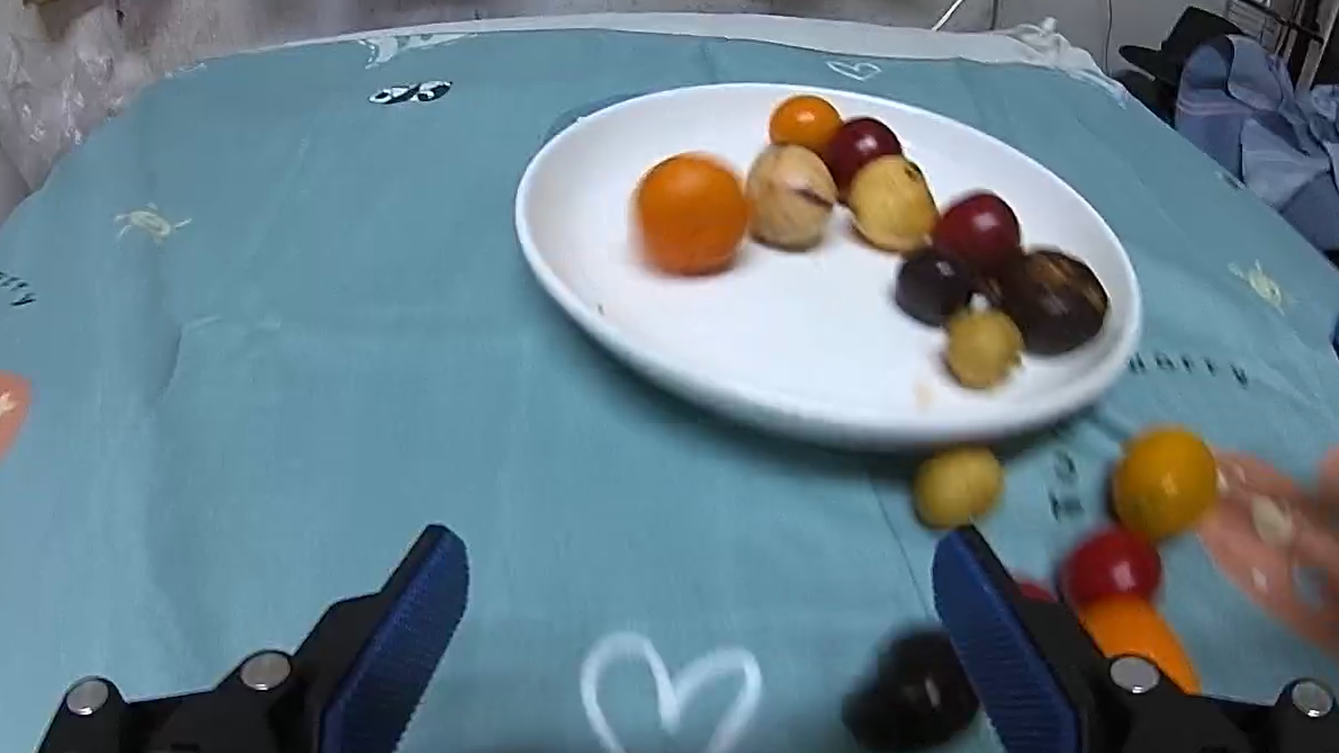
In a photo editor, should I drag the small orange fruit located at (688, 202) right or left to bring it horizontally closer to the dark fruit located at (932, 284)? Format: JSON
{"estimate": "right"}
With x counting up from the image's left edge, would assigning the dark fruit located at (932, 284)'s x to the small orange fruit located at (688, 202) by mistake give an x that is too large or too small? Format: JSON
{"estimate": "too large"}
